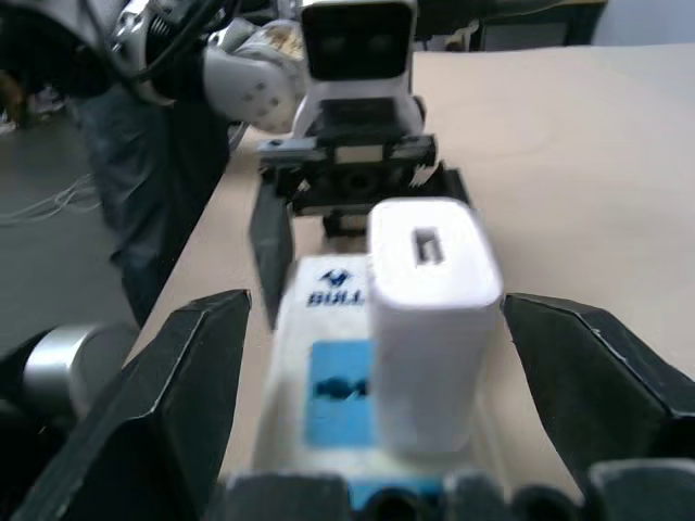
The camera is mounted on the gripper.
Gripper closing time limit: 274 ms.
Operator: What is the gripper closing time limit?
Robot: The gripper closing time limit is 274 ms.
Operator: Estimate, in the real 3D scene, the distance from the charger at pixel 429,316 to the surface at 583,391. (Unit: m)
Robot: 0.029 m.
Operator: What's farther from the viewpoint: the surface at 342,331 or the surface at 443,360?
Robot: The surface at 342,331.
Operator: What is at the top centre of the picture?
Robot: It is another robot arm with a dark gripper.
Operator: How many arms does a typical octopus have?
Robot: Eight arms
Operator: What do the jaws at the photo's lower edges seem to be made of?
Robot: They seem to be made of black plastic.
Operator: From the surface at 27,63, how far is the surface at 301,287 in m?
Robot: 0.258 m.
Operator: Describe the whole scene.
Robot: A white charger block with a USB port sits in front of dark gripper jaws, next to a white power strip with a blue panel. Another robot arm with its own gripper reaches in from the far side of a beige table. Someone in dark trousers seems to be standing at the left.
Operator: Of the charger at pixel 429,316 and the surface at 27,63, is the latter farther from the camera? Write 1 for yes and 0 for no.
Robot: 1
